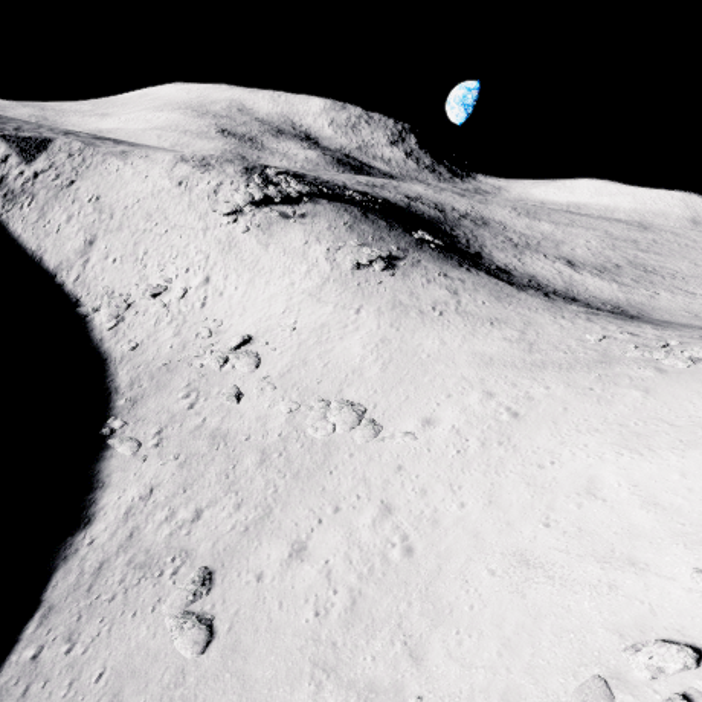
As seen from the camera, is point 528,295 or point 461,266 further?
point 461,266

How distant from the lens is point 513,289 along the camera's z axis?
39.3 metres

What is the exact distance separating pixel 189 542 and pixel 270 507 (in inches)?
117

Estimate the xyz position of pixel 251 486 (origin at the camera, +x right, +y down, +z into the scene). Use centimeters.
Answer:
(-406, 550, 2136)

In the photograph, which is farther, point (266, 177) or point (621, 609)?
point (266, 177)

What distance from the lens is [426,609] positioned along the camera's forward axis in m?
13.6

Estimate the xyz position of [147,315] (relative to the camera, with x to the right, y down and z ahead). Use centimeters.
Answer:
(-1402, -266, 3519)

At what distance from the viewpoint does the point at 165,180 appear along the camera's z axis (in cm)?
4494

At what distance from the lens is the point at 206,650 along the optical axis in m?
14.3

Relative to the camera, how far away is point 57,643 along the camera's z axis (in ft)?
50.0

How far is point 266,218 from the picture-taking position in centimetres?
4271

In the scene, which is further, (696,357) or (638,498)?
(696,357)

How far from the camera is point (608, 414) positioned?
742 inches

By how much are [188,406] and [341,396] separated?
27.3 ft

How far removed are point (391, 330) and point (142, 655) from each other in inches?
838

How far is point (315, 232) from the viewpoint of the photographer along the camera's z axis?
42393mm

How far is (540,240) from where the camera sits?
70183 mm

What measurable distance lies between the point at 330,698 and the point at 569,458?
10.4 m

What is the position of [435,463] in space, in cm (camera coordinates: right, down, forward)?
(344, 440, 1976)

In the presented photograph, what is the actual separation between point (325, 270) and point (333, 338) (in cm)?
849

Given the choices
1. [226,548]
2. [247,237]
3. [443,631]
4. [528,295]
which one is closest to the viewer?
[443,631]

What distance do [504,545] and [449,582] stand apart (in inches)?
76.4

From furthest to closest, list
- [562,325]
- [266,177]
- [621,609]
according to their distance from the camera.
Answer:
[266,177], [562,325], [621,609]
